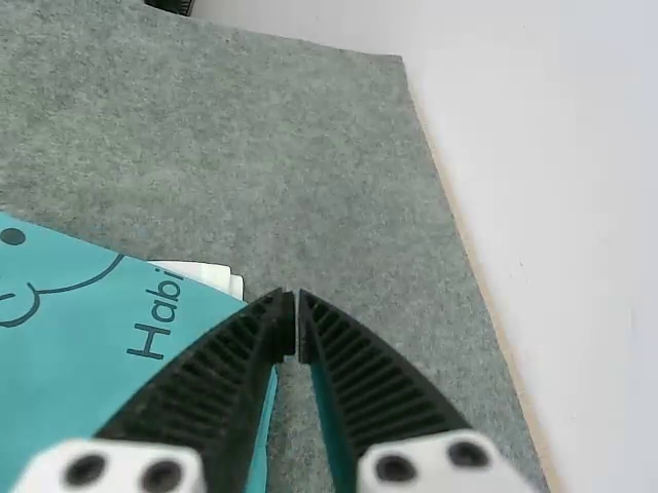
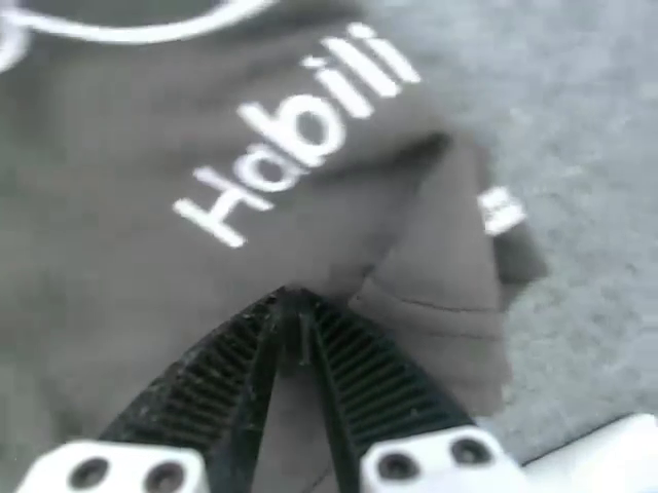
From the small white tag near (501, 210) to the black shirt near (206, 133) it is 8.5 cm.
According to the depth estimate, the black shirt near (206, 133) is 12.3 cm from the camera.
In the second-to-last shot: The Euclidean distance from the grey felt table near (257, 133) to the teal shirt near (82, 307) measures 19.9 cm.
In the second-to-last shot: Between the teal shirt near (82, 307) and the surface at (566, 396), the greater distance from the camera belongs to the surface at (566, 396).
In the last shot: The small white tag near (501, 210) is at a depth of 13.5 cm.
